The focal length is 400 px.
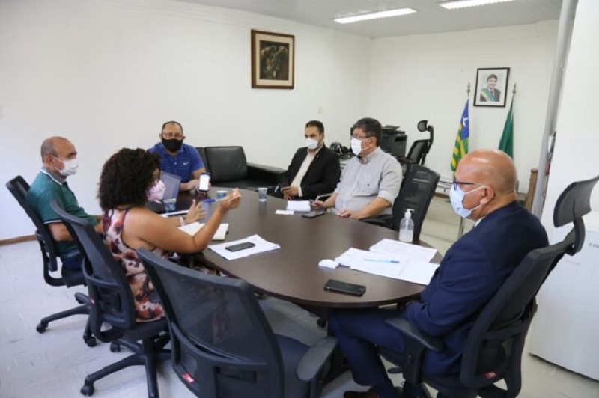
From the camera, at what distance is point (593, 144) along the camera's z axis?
7.20 feet

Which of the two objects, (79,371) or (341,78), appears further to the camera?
(341,78)

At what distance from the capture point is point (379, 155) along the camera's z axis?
286 cm

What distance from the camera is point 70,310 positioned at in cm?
257

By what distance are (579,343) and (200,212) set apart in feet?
7.19

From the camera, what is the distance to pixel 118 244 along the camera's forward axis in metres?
1.76

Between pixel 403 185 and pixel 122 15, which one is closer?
pixel 403 185

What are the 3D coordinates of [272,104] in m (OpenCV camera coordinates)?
(-0.39, -1.36, 5.74)

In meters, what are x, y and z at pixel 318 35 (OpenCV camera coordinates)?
(0.29, -2.47, 6.04)

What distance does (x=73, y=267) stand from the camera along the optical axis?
2256mm

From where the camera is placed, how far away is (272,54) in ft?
18.1

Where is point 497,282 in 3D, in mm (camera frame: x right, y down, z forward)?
(622, 262, 1256)

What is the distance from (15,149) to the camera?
151 inches

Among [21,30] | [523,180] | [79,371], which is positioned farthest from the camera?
[523,180]

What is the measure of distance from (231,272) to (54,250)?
1145 mm

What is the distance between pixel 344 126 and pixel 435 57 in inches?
69.2

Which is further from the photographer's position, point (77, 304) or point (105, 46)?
point (105, 46)

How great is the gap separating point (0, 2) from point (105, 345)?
3.25 metres

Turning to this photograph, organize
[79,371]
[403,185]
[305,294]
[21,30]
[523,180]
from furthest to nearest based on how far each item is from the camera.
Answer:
1. [523,180]
2. [21,30]
3. [403,185]
4. [79,371]
5. [305,294]

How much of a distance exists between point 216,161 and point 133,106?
1.09m

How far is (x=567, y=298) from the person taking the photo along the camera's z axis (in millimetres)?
2172

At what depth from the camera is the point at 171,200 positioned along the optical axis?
2.71m

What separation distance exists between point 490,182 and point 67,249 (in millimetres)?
2162
